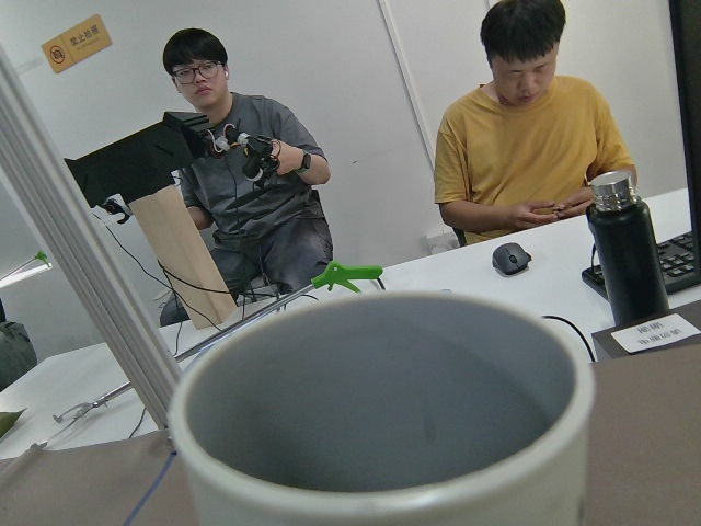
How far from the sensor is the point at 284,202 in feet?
5.615

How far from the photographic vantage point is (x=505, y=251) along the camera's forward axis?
1.039 m

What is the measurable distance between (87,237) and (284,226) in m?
1.104

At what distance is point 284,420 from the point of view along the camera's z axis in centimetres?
13.9

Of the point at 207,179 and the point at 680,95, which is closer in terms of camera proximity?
the point at 680,95

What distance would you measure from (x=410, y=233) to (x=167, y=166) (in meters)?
1.519

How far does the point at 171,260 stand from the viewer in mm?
1367

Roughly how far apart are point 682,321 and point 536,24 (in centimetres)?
78.6

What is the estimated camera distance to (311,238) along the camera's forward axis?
1642mm

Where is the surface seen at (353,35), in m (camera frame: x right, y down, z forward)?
(0.006, -0.998, 2.240)

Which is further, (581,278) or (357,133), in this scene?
(357,133)

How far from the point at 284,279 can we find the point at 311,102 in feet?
3.820

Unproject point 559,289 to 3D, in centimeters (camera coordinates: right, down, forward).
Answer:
(36.3, 5.0, 88.7)

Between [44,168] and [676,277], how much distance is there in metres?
0.850

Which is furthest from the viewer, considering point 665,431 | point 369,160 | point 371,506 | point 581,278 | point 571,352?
point 369,160

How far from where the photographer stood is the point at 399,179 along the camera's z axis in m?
2.458

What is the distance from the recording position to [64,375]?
152.1cm

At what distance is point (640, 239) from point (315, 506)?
676mm

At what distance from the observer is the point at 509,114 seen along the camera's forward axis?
4.599ft

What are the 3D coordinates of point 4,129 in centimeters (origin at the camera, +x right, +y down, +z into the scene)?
(-38.0, -14.4, 55.2)

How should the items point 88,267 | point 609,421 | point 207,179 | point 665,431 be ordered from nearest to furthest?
point 665,431, point 609,421, point 88,267, point 207,179

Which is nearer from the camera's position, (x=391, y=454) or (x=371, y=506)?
(x=371, y=506)

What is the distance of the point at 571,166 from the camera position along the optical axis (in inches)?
55.30
